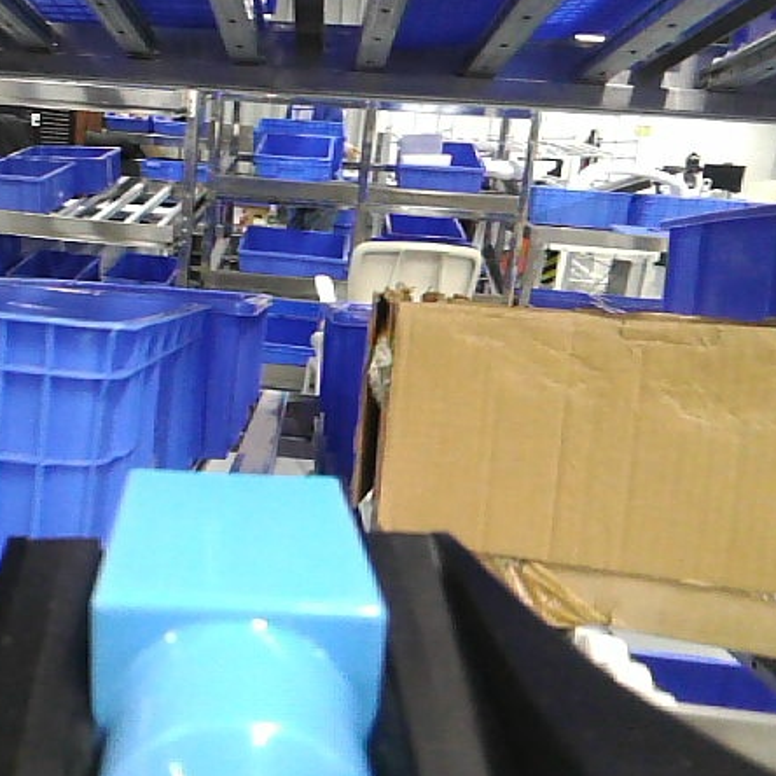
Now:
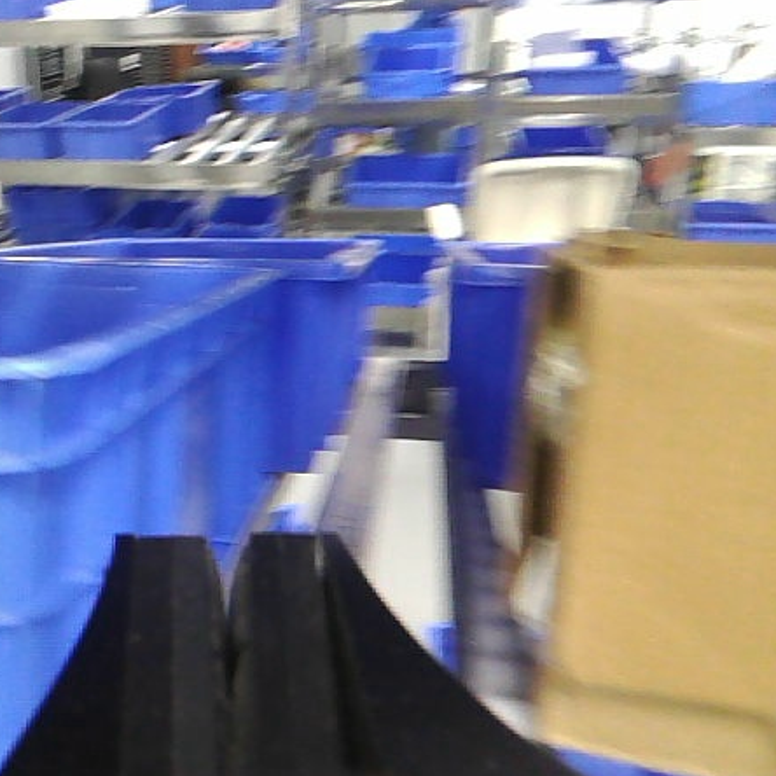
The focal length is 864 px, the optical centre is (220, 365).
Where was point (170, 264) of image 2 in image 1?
[125, 296]
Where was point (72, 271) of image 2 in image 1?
[49, 296]
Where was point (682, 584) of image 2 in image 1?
[443, 478]
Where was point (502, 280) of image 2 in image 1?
[357, 322]
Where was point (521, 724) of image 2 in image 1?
hidden
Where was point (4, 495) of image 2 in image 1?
[90, 393]
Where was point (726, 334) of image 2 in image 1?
[467, 339]
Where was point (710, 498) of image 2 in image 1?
[458, 429]
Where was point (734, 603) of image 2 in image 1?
[470, 488]
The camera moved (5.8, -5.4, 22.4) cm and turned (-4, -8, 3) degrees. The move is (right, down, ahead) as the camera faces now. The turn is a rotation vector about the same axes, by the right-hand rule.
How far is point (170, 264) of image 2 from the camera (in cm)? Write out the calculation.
In image 1: (125, 296)
Lens distortion: small
Without the rotation = (125, 296) rotated by (4, 8, -3) degrees = (241, 237)
Disparity in x = 241 - 170 = 71 px
Pixels from centre = 241 - 220 = 21 px
Depth = (focal length · move right - pixels from centre · move ahead) / disparity = (864 · 5.8 - 21 · 22.4) / 71 = (5011.2 - 470.4) / 71 = 4540.8 / 71 = 64.0 cm
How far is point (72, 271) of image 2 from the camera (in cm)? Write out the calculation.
In image 1: (49, 296)
Lens distortion: small
Without the rotation = (49, 296) rotated by (4, 8, -3) degrees = (166, 242)
Disparity in x = 166 - 72 = 94 px
Pixels from centre = 166 - 220 = -54 px
Depth = (focal length · move right - pixels from centre · move ahead) / disparity = (864 · 5.8 - (-54) · 22.4) / 94 = (5011.2 - (-1209.6)) / 94 = 6220.8 / 94 = 66.2 cm
